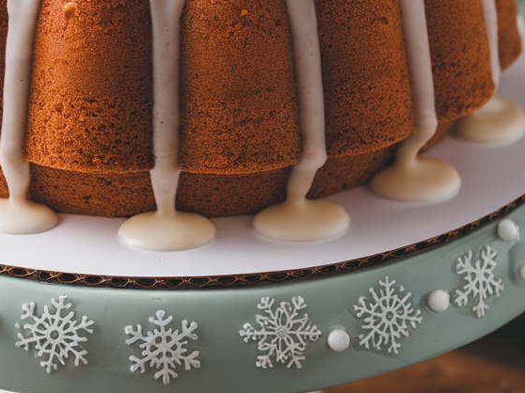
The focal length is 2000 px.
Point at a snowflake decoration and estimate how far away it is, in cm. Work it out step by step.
Pixel: (280, 332)
Edges: (257, 367), (303, 297)
Size in pixels = sqrt((303 - 257)**2 + (367 - 297)**2) = 84 px
True size ~ 2.7 cm
Distance from the camera = focal length * true size / size in pixels = 2000 * 2.7 / 84 = 64.3 cm
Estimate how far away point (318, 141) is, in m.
0.67
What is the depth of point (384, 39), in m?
0.68
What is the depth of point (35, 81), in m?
0.67
